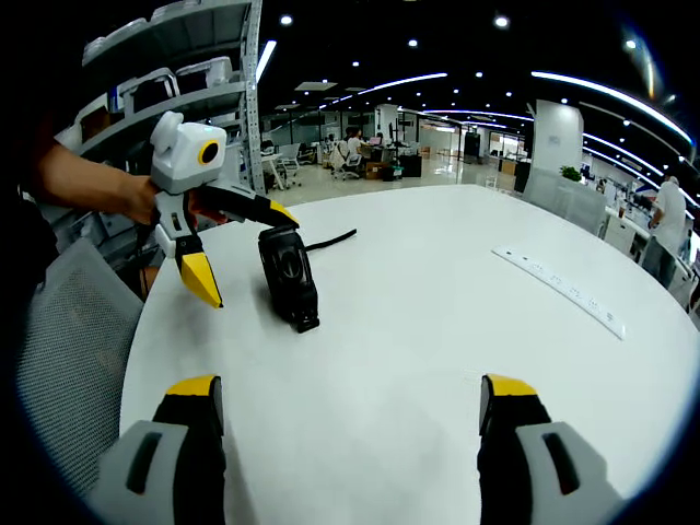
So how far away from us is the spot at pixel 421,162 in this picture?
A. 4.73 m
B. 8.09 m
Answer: A
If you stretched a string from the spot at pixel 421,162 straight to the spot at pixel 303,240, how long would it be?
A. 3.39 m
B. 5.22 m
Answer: B
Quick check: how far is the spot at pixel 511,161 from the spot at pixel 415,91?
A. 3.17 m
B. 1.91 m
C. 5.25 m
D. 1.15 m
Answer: A
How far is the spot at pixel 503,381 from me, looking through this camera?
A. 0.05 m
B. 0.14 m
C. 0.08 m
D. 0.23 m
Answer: C
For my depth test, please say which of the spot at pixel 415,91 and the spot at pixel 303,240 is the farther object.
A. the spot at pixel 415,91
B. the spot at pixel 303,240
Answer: A
